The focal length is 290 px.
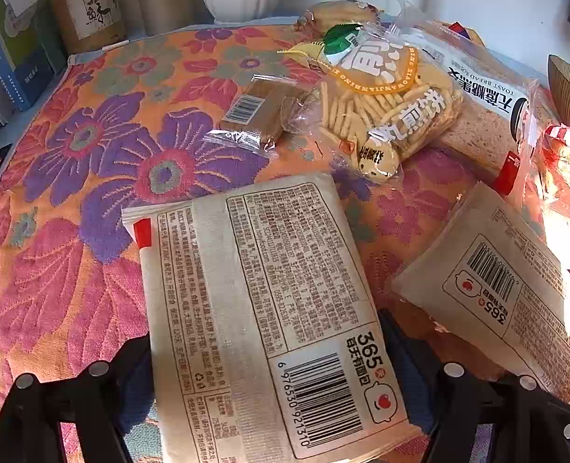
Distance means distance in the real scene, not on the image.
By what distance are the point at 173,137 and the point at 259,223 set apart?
0.105m

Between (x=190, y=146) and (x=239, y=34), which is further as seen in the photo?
(x=239, y=34)

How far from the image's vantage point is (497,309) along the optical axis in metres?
0.095

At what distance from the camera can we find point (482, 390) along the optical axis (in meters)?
0.059

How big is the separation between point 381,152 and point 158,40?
0.279 metres

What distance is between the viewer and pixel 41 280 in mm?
119

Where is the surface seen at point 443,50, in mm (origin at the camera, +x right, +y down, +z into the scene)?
(103, -117, 138)

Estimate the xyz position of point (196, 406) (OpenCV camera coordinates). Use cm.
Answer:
(-2.8, 5.6, 7.6)

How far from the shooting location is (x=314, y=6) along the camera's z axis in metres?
0.192

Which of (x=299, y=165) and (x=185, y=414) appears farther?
(x=299, y=165)

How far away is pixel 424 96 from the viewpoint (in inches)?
4.90

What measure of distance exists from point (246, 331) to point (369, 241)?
79 mm

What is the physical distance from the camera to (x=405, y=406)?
73 mm

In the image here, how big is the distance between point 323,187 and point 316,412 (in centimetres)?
8.9

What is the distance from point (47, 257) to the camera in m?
0.126

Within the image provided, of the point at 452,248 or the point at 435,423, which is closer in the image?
the point at 435,423

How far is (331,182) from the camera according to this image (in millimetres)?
126

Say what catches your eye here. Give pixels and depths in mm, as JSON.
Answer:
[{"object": "floral cloth", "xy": [80, 190], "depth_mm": 150}, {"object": "small brown bar", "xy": [257, 112], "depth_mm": 166}]
